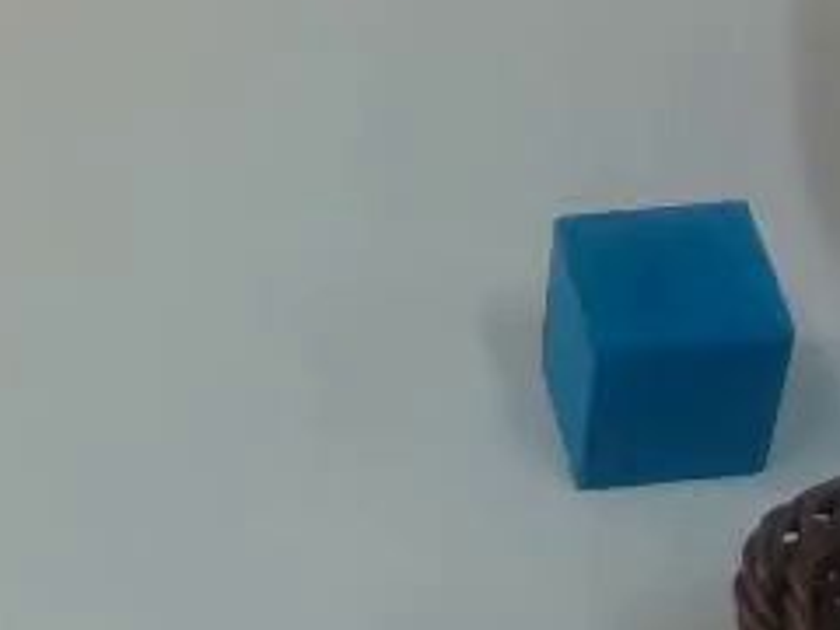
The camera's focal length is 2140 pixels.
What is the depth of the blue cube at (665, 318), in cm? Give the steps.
Actual size ≈ 6.6 cm
Endpoints: (657, 212), (679, 477)
Size in the image = √((679 − 657)² + (477 − 212)²) = 266 px
Distance from the camera = focal length × actual size ÷ size in the image = 2140 × 6.6 ÷ 266 = 53.1 cm
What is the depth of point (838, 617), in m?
0.455
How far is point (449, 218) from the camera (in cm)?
61.1
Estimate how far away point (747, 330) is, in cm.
51.0
